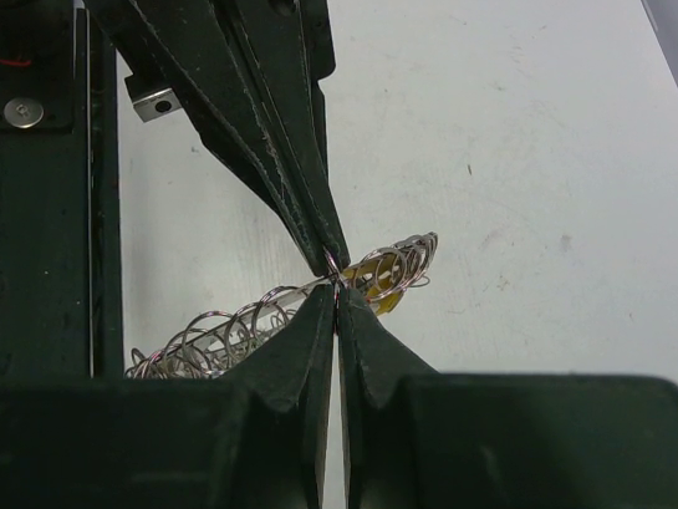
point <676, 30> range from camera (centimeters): 65.3
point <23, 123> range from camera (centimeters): 40.9
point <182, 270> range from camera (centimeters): 41.4
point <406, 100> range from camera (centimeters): 52.5
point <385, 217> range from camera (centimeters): 47.5
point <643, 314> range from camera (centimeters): 51.6
